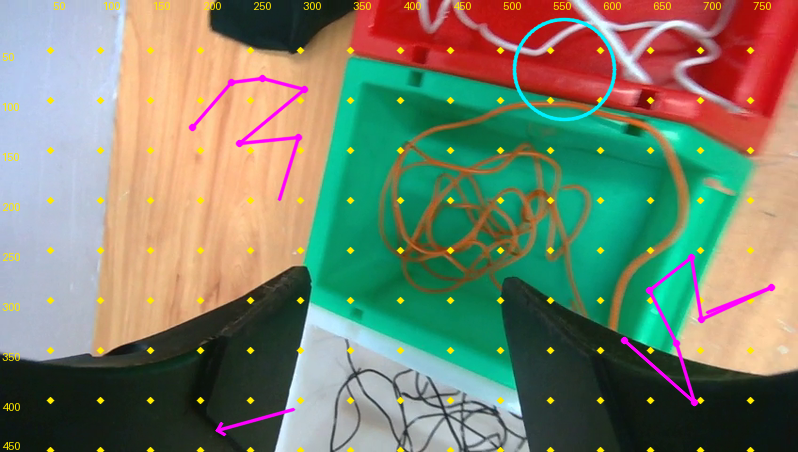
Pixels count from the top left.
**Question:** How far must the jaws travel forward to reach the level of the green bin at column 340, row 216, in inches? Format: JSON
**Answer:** {"value_in": 2.1}

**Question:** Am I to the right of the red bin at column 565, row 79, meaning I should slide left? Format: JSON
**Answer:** {"value": false}

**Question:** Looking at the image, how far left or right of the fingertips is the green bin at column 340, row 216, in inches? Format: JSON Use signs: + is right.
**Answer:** {"right_in": -1.3}

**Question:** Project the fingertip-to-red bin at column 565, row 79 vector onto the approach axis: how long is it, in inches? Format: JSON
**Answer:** {"value_in": 2.4}

